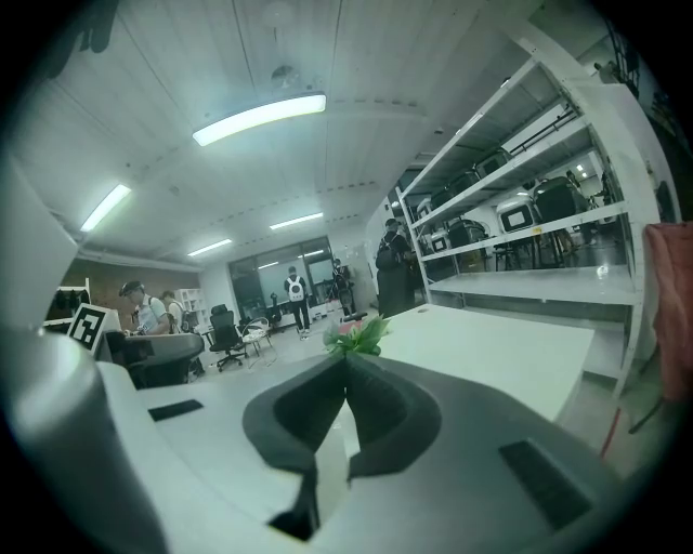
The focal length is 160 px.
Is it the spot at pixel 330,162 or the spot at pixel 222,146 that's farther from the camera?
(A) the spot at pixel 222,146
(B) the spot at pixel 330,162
B

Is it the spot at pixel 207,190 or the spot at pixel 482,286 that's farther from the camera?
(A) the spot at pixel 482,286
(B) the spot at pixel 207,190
B

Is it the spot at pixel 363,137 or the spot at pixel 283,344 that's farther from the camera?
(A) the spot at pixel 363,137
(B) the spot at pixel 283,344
B

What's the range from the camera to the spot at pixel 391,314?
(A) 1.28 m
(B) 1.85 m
A

